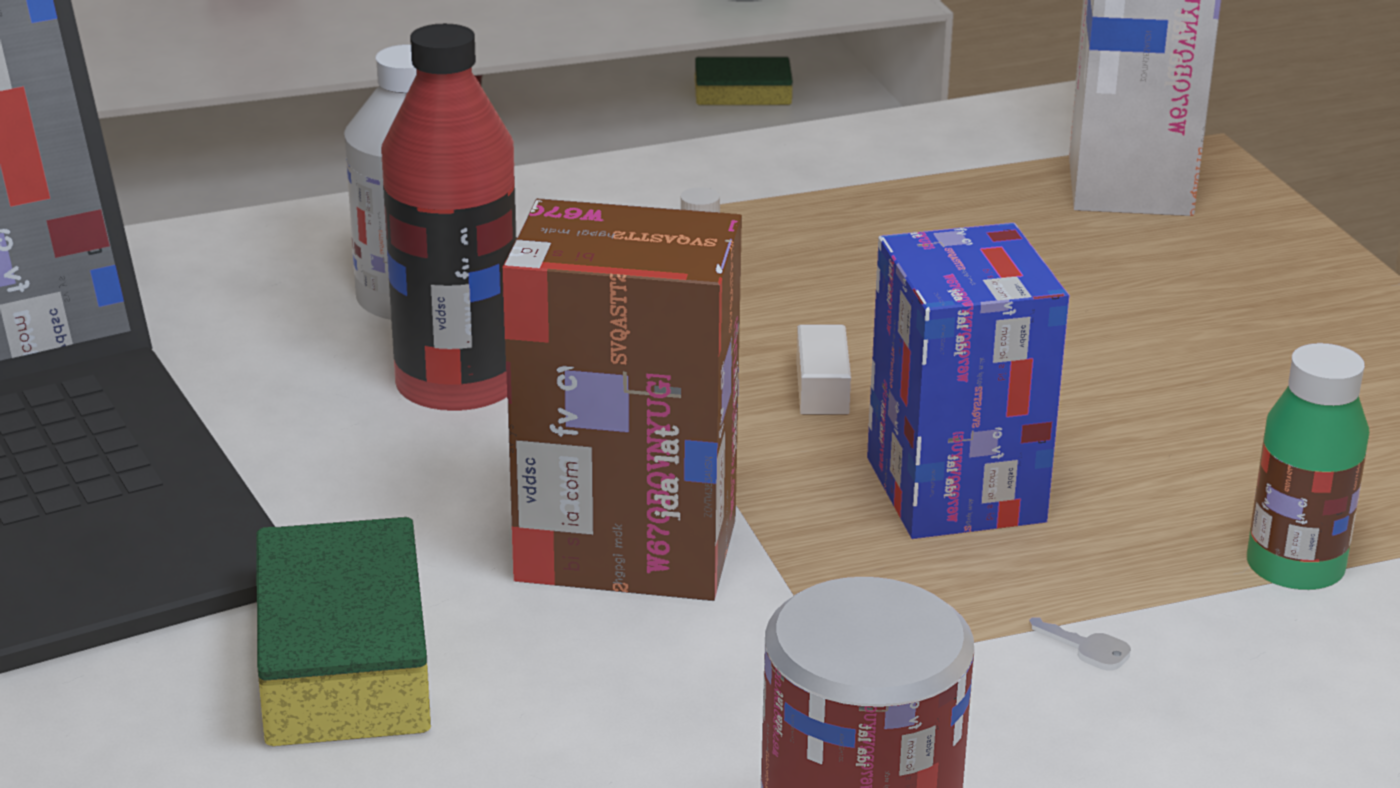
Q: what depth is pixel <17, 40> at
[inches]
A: 47.6in
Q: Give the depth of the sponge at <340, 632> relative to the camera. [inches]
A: 38.9in
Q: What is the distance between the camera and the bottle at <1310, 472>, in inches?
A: 41.6in
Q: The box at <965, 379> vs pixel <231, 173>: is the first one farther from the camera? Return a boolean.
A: false
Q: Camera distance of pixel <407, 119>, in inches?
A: 45.4in
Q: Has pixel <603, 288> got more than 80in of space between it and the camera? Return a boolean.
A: false
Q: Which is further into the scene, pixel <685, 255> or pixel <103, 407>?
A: pixel <103, 407>
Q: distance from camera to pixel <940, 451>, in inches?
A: 43.2in
